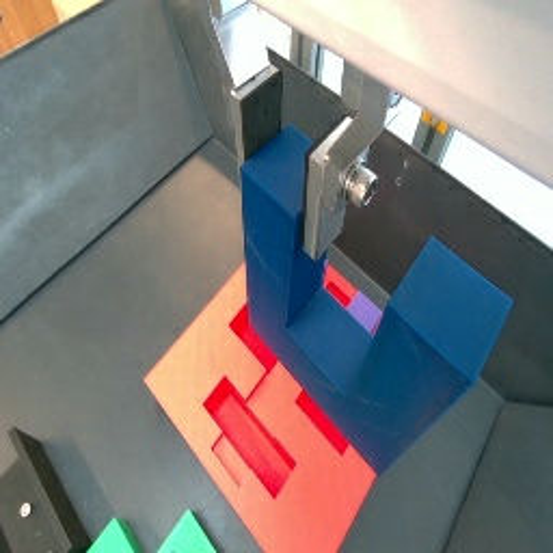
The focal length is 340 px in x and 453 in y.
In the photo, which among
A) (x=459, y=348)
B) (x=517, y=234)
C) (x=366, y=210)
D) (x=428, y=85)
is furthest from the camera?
(x=366, y=210)

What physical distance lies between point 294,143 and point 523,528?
356 mm

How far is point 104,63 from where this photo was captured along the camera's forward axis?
0.504m

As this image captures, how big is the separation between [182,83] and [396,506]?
1.835ft

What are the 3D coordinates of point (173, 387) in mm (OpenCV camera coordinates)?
(-104, 91, 364)

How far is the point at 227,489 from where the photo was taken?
0.323 m

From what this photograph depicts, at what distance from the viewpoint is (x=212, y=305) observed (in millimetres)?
406

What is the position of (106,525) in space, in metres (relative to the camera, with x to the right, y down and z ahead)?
(-0.174, 0.200, 0.356)

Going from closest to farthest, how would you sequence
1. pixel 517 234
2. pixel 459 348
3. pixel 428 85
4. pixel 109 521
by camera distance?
1. pixel 428 85
2. pixel 459 348
3. pixel 517 234
4. pixel 109 521

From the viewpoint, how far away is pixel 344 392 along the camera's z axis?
162 mm

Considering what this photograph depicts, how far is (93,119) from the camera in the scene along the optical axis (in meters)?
0.500

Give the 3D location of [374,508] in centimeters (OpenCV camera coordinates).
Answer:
(11.4, 19.0, 36.4)

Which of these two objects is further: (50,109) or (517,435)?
(50,109)

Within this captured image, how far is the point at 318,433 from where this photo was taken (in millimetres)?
345

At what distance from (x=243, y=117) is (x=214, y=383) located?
279 millimetres

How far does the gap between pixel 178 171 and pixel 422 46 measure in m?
0.548

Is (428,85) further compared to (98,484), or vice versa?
(98,484)

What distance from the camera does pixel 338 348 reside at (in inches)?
6.72

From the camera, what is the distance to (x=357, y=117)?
0.339 feet

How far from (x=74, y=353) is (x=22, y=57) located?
308 millimetres

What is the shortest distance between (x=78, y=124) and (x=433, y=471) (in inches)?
22.99

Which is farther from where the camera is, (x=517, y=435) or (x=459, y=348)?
(x=517, y=435)

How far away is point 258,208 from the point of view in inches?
5.49
